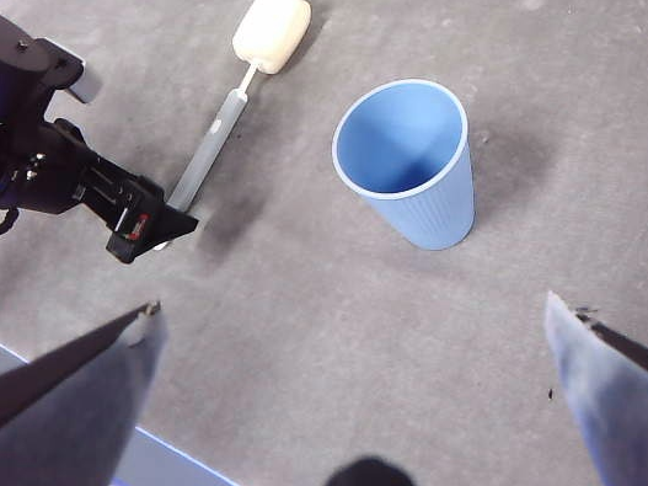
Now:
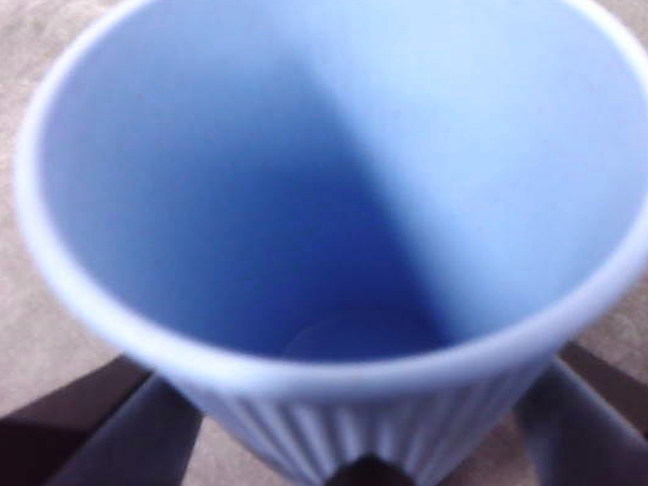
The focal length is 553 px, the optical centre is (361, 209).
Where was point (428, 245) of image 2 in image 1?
[435, 151]
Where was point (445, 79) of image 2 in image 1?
[427, 103]
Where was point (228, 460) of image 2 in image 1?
[386, 250]
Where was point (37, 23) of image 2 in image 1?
[192, 104]
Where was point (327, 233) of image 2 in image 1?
[400, 158]
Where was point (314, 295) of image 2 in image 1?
[400, 183]
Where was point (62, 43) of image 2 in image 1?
[215, 112]
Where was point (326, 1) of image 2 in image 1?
[390, 93]
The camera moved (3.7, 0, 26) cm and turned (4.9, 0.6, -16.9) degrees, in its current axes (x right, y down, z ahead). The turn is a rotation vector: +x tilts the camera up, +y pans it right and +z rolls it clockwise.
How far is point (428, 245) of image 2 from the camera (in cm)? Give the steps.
In image 1: (435, 151)
Lens distortion: small
Without the rotation = (435, 151) rotated by (-4.9, -0.6, 16.9) degrees = (436, 221)
Shift in y = 221 - 245 = -24 px
Pixels from centre = 221 - 209 = 12 px
Depth = (focal length * move down - pixels from centre * move ahead) / shift = (553 * 0 - 12 * 26) / (-24) = (0 - 312) / (-24) = -312 / (-24) = 13.0 cm
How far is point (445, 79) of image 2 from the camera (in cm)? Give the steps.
In image 1: (427, 103)
Lens distortion: small
Without the rotation = (427, 103) rotated by (-4.9, -0.6, 16.9) degrees = (441, 173)
Shift in y = 173 - 79 = 94 px
Pixels from centre = 173 - 209 = -36 px
Depth = (focal length * move down - pixels from centre * move ahead) / shift = (553 * 0 - (-36) * 26) / 94 = (0 - (-936)) / 94 = 936 / 94 = 10.0 cm
